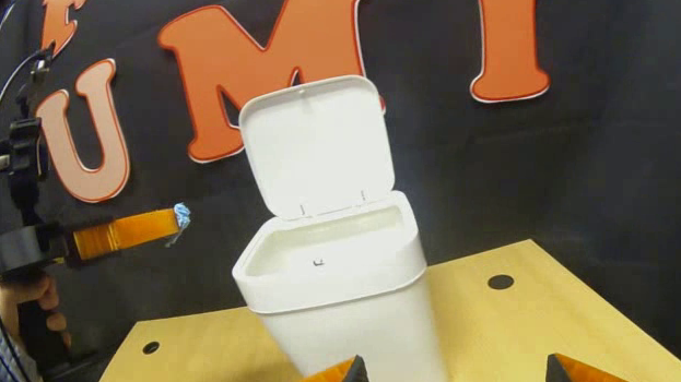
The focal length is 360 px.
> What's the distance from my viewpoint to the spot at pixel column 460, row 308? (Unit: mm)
591 millimetres
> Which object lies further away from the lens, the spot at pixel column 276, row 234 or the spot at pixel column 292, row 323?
the spot at pixel column 276, row 234
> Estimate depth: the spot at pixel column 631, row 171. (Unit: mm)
558 millimetres
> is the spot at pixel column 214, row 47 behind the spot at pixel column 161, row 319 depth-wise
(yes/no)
no
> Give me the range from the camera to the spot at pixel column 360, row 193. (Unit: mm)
507 millimetres
